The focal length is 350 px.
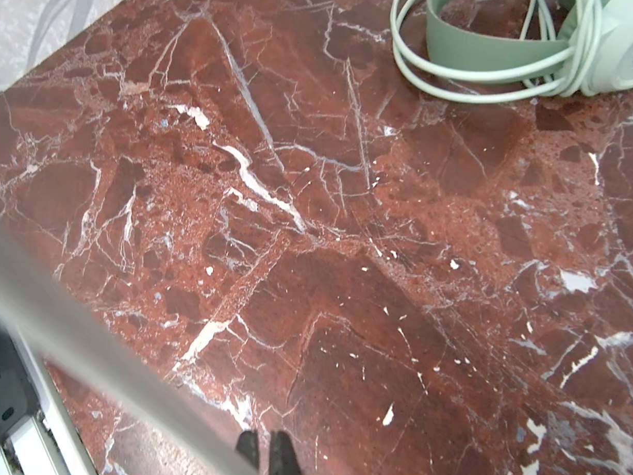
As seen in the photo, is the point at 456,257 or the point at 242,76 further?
the point at 242,76

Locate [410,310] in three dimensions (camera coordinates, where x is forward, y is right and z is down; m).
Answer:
(0.268, 0.066, 0.051)

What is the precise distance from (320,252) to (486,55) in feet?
0.625

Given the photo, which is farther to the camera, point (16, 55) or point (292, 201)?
point (16, 55)

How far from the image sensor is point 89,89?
0.364 m

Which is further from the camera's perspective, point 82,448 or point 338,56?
point 338,56

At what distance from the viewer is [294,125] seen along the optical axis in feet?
1.099

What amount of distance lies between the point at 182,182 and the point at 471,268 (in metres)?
0.251

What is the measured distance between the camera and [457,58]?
31.8cm

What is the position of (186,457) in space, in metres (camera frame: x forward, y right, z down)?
(0.229, -0.092, 0.145)

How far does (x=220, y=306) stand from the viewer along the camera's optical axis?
0.884 ft

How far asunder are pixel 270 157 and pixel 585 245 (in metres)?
0.247

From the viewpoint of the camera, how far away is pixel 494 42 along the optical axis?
0.954ft

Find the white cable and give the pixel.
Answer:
[60, 321]

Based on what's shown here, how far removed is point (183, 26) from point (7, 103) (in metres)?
0.224

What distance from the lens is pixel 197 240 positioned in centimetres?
29.2

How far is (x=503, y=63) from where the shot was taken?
296mm

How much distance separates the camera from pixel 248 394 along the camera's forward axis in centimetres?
24.5
